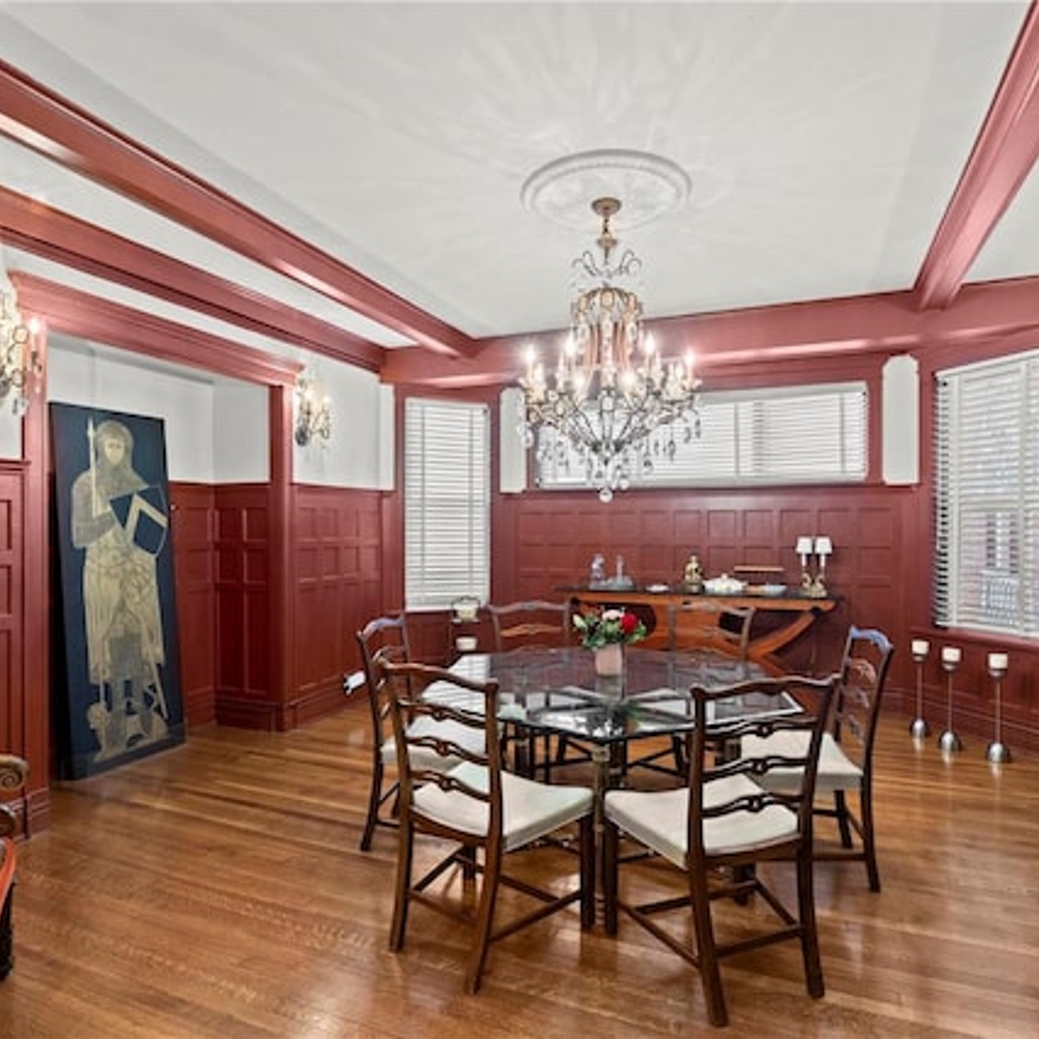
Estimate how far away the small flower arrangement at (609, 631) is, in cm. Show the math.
Endpoints: (574, 632), (646, 624)
Physical span ≈ 30.0 cm
Span in the image = √((646 − 574)² + (632 − 624)²) = 72 px
Focal length ≈ 730 px
Depth = focal length × physical span ÷ span in the image = 730 × 30.0 ÷ 72 = 304.2 cm
